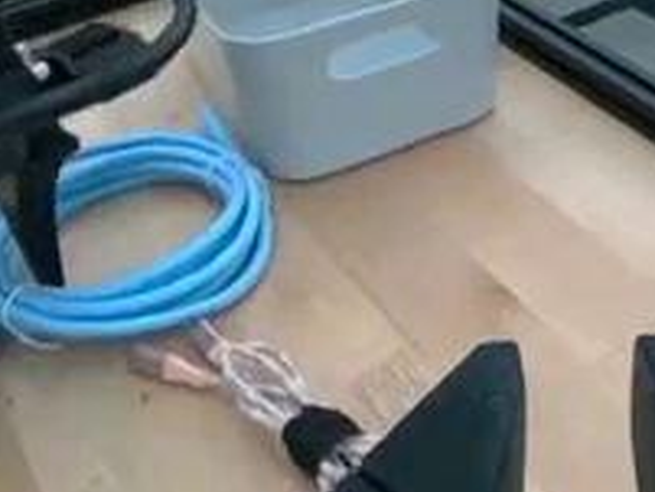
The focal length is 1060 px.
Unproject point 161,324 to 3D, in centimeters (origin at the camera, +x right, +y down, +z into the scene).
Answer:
(-6.3, 3.0, 42.6)

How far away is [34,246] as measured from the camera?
432mm

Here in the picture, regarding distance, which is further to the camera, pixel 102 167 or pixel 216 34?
pixel 102 167

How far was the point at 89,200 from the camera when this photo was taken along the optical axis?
522mm

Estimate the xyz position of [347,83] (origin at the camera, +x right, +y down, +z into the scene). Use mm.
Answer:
(10, -73, 469)

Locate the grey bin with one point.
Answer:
[340, 11]

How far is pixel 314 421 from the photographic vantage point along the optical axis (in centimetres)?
36.6

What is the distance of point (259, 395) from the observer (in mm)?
394

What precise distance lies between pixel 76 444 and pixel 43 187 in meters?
0.098

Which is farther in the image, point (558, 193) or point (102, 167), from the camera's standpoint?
point (102, 167)

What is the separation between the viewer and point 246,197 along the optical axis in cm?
47.0

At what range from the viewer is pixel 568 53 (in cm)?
52.6

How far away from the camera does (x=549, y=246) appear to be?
438 millimetres

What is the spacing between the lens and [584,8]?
7.748 feet

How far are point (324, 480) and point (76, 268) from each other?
0.595ft

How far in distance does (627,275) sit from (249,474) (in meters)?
0.167

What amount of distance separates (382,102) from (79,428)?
192mm
